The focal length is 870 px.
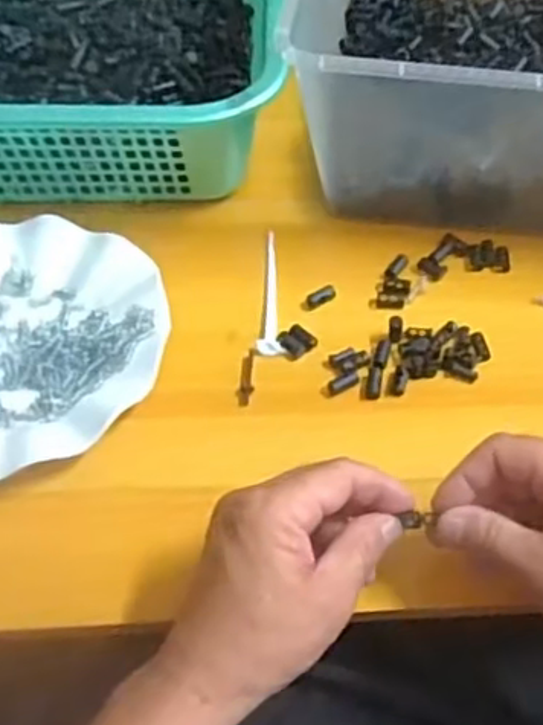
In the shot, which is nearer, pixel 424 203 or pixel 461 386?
pixel 461 386

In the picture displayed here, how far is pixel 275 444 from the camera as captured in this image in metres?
0.502

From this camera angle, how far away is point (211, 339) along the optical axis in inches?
21.62

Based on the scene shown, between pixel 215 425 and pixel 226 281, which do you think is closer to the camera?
pixel 215 425

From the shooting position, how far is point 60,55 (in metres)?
0.679

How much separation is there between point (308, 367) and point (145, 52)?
0.291 metres

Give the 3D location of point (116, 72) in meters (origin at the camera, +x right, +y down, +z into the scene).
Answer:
(-0.109, -0.211, 0.660)

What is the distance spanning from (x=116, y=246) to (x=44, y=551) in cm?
19.6

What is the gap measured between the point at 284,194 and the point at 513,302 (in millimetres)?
183

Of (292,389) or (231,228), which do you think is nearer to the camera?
(292,389)

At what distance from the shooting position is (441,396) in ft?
1.688

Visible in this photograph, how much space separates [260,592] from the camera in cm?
37.0

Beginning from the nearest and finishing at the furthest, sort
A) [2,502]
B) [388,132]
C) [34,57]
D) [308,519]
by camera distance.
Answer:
[308,519] → [2,502] → [388,132] → [34,57]

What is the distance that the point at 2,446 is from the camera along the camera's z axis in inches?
19.55

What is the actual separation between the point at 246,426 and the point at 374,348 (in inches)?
3.66

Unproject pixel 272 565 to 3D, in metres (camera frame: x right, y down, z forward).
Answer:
(0.001, 0.086, 0.376)

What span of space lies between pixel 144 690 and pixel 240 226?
12.96 inches

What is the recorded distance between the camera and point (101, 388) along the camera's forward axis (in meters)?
0.519

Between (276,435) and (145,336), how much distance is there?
0.098 m

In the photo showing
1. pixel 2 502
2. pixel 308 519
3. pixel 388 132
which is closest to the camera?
pixel 308 519

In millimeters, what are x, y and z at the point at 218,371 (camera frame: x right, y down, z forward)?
(-30, 5, 536)

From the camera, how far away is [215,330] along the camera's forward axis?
21.80 inches

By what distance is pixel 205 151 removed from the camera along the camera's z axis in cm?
57.1
